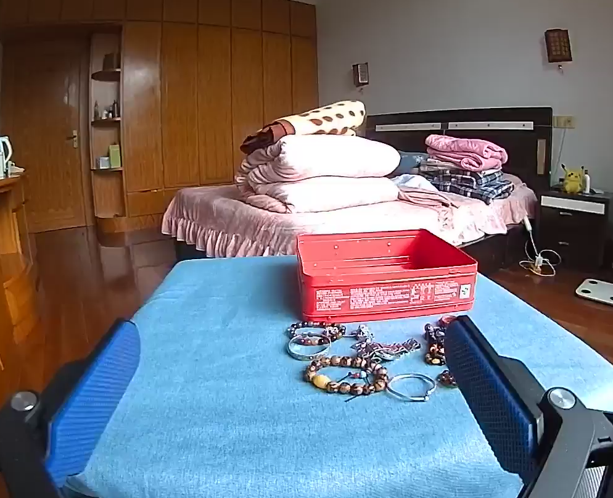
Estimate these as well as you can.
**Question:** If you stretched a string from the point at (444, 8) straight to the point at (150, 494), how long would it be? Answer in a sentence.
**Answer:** It's about 3.60 metres.

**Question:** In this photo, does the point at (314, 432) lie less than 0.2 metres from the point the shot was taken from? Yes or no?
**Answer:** no

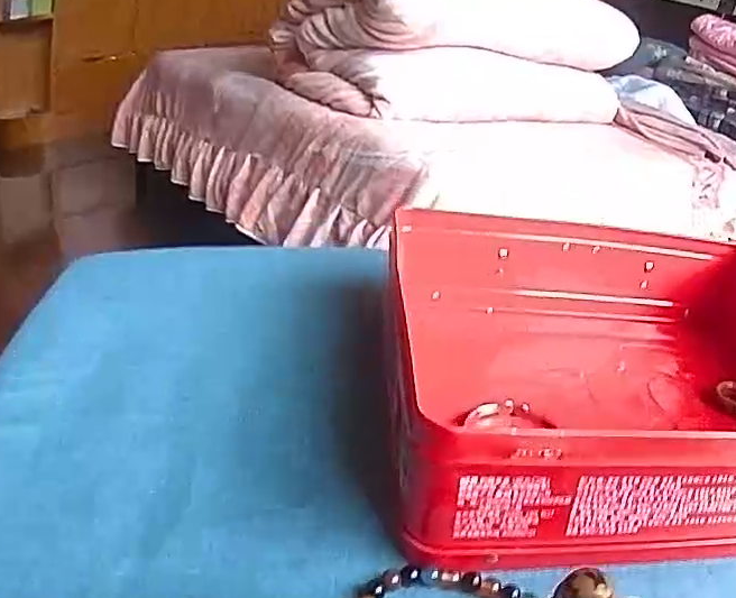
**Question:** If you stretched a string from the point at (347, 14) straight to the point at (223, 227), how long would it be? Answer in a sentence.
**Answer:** It's about 0.68 metres.

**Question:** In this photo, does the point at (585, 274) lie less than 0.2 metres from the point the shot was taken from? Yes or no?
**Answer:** no

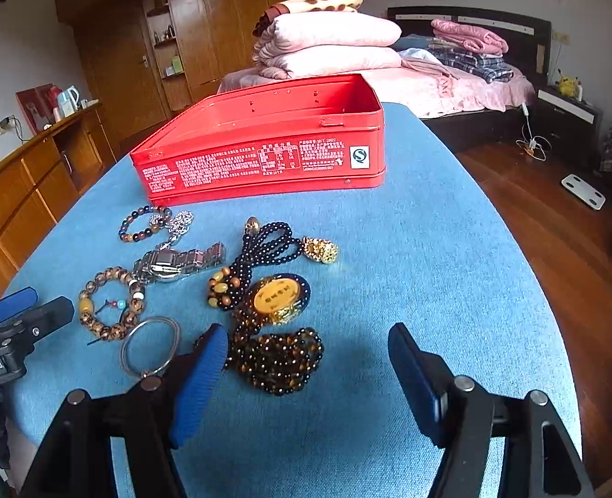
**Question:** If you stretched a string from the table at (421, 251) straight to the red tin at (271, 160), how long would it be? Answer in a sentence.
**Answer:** It's about 0.14 metres.

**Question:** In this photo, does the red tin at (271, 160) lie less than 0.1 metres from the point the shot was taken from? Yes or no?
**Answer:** no

